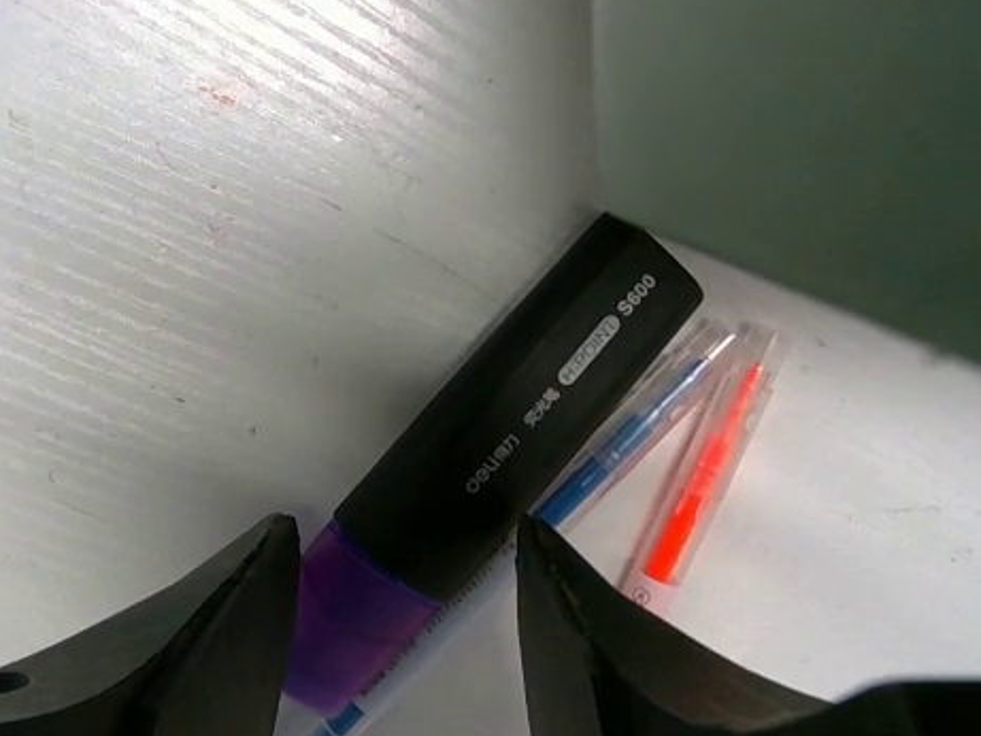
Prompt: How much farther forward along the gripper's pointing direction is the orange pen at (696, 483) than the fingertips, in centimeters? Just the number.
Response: 1.6

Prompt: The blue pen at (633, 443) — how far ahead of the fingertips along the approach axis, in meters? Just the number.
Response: 0.019

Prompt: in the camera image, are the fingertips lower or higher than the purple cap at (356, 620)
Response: higher

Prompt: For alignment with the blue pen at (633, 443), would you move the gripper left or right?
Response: right

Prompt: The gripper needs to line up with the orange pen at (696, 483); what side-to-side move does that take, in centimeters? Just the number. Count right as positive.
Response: 5.6

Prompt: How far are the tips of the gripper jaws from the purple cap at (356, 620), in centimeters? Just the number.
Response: 1.8

